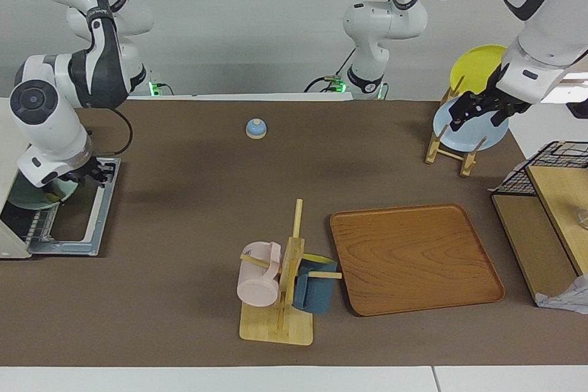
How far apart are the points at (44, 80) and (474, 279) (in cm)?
100.3
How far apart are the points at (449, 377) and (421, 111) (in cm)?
78.3
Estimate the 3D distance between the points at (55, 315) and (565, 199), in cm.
118.6
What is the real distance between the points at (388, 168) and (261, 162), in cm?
37.1
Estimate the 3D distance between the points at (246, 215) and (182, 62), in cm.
114.2
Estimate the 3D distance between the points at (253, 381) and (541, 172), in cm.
82.5
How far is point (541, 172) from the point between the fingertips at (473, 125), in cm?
28.2
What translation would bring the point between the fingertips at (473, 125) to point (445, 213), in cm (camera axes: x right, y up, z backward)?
6.1, -20.6, -22.3
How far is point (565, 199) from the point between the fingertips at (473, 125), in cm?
31.1
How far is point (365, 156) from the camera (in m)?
1.113
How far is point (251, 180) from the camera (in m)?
1.060
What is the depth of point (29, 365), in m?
0.776
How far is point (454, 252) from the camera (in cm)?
94.0
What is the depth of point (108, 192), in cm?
99.1
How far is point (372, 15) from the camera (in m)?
1.103
